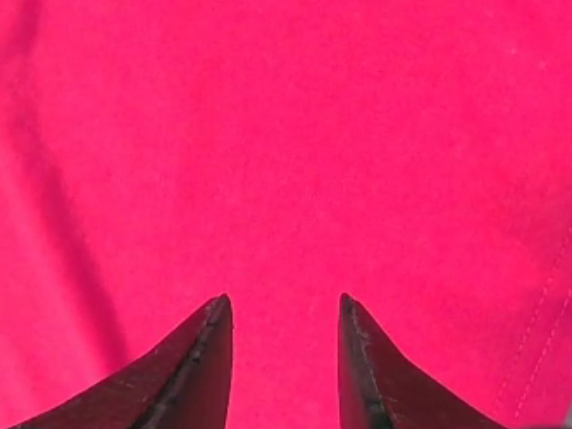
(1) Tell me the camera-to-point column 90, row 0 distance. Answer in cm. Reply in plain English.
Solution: Point column 90, row 0 lies at roughly 23.8 centimetres from the camera.
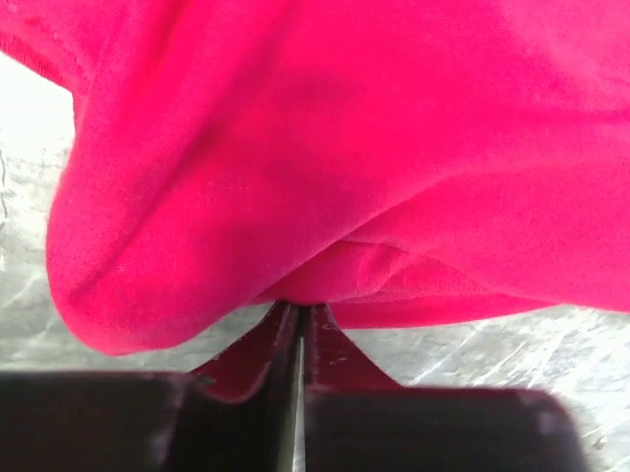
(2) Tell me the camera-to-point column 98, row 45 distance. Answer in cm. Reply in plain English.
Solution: Point column 98, row 45 lies at roughly 9.8 centimetres from the camera.
